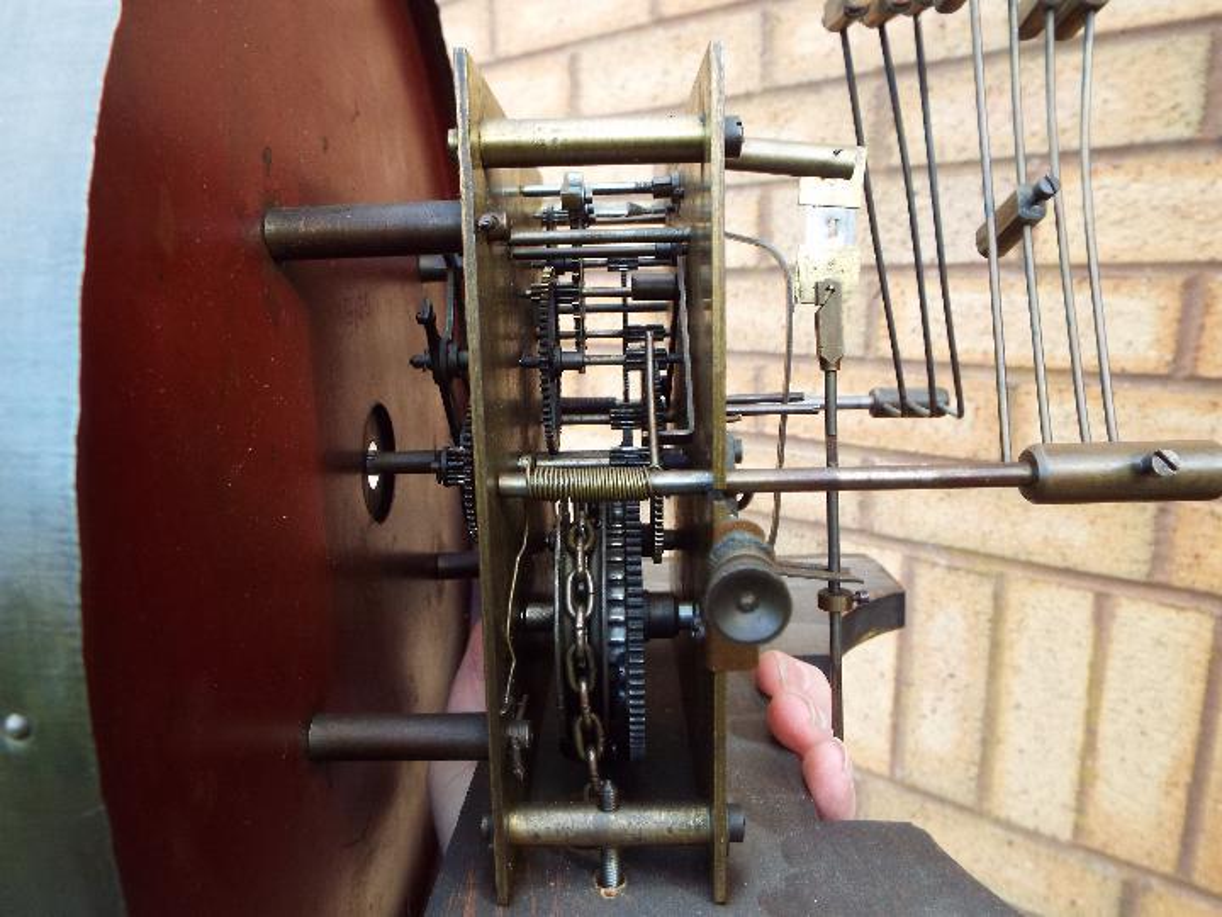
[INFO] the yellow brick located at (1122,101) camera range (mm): 695
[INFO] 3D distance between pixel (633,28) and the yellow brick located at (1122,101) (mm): 394
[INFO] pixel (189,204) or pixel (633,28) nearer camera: pixel (189,204)
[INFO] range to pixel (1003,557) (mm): 803
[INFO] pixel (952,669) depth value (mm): 852
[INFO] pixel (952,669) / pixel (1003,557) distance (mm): 107
